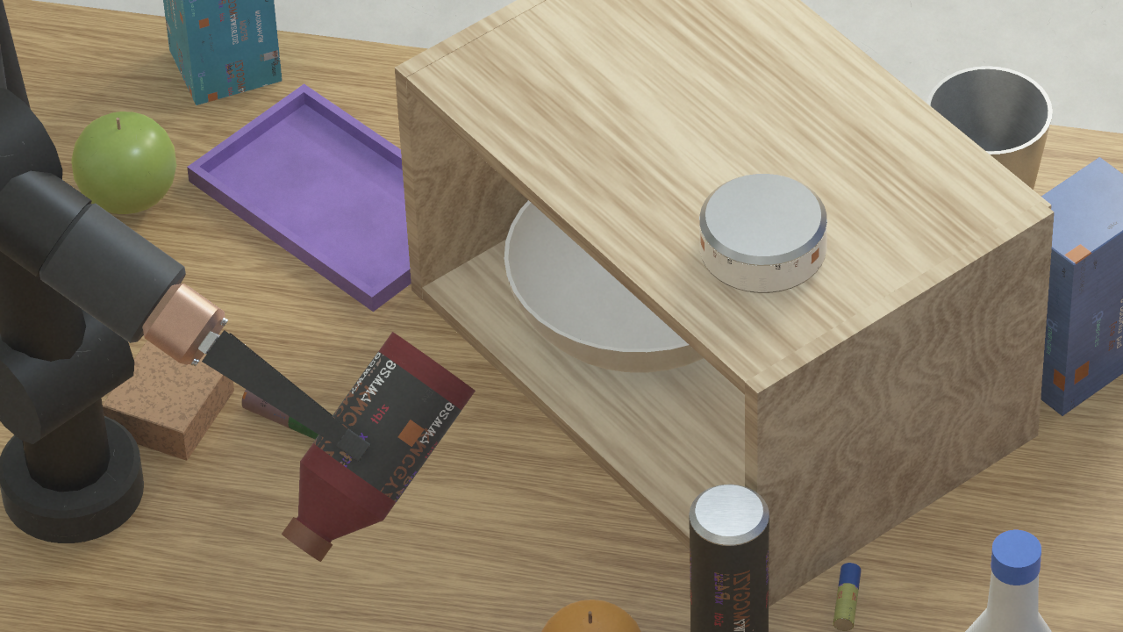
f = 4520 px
- Depth to the tray at (318, 192), please. (in metres)
- ~3.40 m
- Depth to the box at (1084, 287), please. (in metres)
- ~3.14 m
- Depth to pixel (843, 469), please. (in metres)
- ~3.07 m
